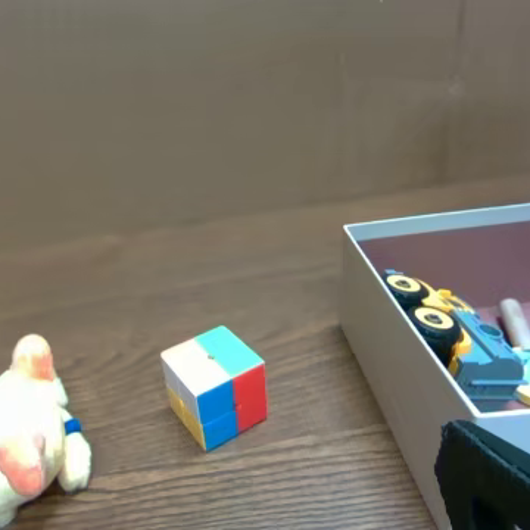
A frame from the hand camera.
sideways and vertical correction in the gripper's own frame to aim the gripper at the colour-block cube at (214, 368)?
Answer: Right by 0.5cm, down by 11.2cm.
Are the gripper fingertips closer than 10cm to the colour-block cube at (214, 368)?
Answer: No.
